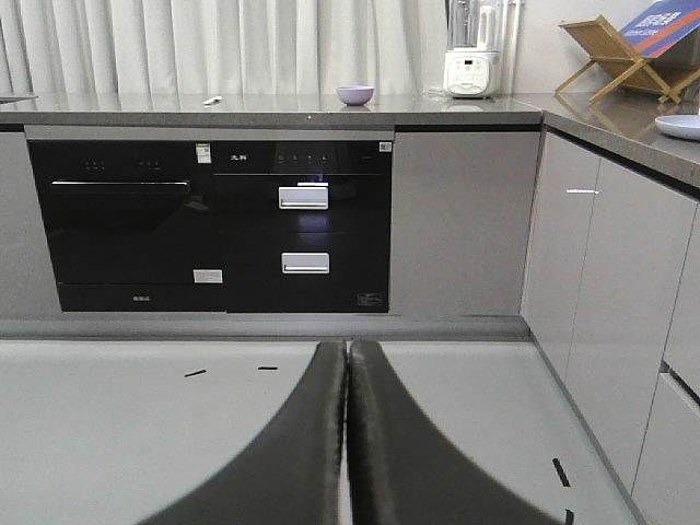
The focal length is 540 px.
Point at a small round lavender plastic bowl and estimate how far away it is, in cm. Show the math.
Location: (356, 95)
Edge pixels: (337, 95), (372, 95)
Apparent size = 372 - 337 = 35 px
True size ~ 11.7 cm
Depth = focal length * true size / apparent size = 540 * 11.7 / 35 = 180.5 cm
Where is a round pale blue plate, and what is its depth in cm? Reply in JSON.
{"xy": [680, 128], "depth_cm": 112.5}
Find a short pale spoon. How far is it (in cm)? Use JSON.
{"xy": [213, 101], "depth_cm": 197.4}
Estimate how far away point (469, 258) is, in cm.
184.9
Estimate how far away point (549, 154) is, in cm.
162.4
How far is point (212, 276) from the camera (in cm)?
189.8
